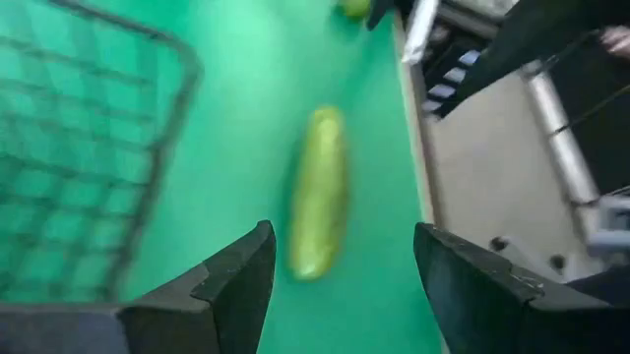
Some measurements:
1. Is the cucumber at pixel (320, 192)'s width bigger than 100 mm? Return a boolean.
False
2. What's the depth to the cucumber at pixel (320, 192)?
253 mm.
